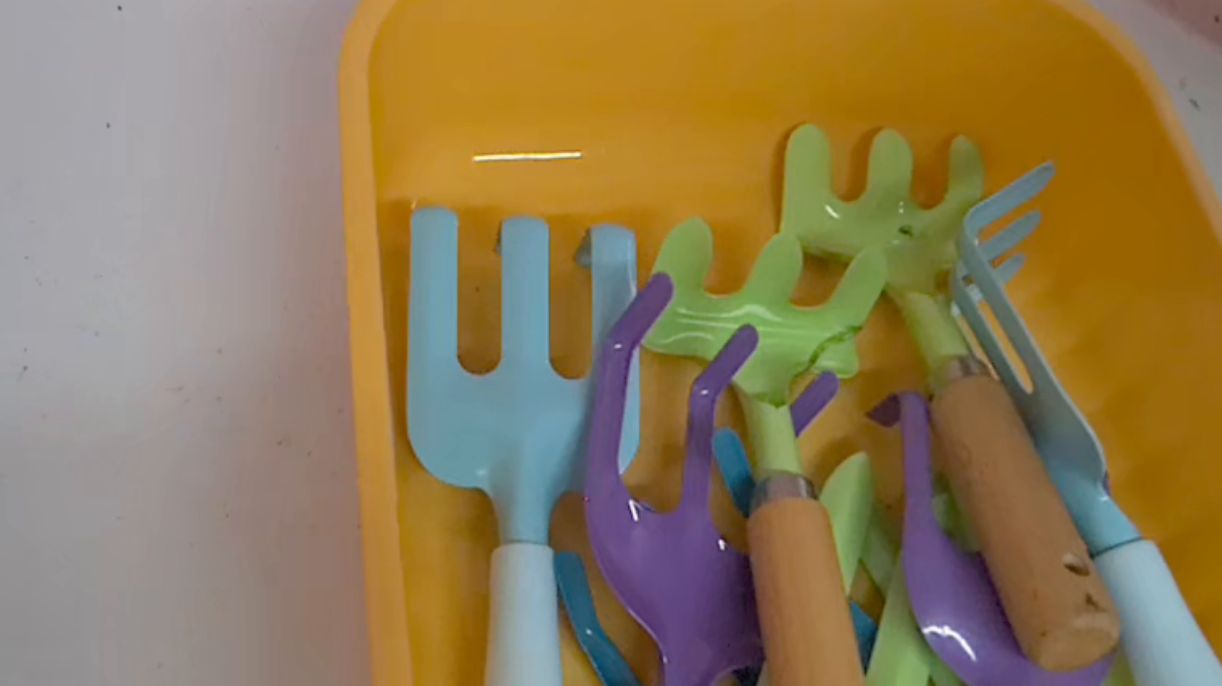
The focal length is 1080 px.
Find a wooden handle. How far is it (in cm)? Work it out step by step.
Location: (1058, 603)
Edge pixels: (957, 374), (1085, 666)
Apparent size = sqrt((1085 - 957)**2 + (666 - 374)**2) = 319 px
True size ~ 8.3 cm
Depth = focal length * true size / apparent size = 1080 * 8.3 / 319 = 28.1 cm
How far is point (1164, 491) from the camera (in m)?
0.32
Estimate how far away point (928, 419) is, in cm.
31.7
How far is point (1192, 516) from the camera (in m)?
0.32
